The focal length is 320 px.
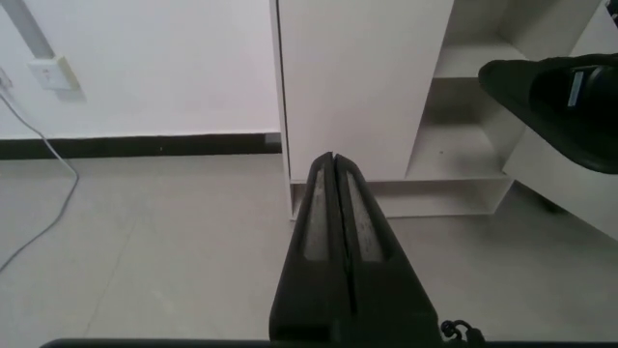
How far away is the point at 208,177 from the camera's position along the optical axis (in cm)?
90.0

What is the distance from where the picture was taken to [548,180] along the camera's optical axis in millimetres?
626

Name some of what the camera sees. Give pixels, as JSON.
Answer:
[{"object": "black slipper", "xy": [565, 92]}]

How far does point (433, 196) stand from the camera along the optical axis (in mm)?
821

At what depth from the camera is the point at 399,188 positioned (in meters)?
0.828

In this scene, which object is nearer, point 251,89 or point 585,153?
point 585,153

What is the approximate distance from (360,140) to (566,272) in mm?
567

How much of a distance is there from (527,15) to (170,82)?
0.825m

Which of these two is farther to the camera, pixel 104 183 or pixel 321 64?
pixel 104 183

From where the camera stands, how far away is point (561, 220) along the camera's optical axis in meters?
0.800

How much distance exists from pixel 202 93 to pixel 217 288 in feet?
1.638

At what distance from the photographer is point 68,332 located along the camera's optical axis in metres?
0.610

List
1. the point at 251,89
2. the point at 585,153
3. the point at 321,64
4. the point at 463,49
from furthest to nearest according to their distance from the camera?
1. the point at 251,89
2. the point at 463,49
3. the point at 321,64
4. the point at 585,153

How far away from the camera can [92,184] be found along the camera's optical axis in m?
0.889

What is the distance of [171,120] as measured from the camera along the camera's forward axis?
895 millimetres

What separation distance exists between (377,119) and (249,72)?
0.389 m

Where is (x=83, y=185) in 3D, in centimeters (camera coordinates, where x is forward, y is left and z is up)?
(88.7, 62.3, -1.9)

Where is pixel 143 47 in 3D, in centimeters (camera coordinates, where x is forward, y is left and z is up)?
(76.2, 39.1, 31.5)
